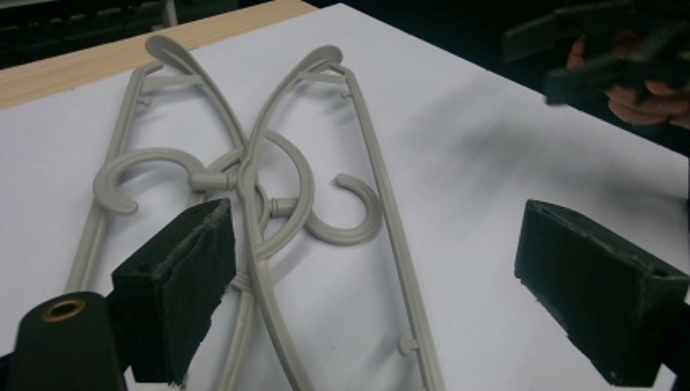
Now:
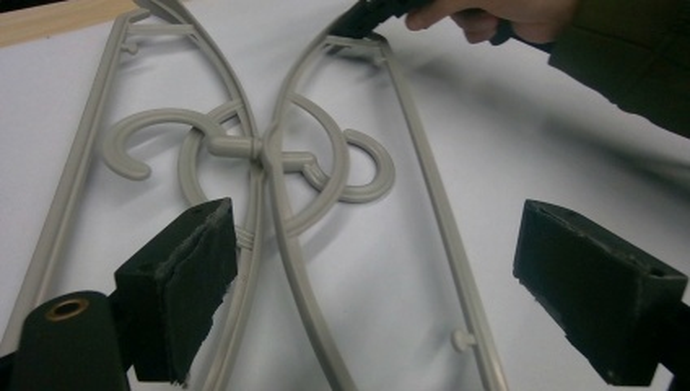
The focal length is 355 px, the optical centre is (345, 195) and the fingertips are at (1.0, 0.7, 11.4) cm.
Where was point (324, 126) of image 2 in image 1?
[292, 157]
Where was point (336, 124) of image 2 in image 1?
[302, 155]
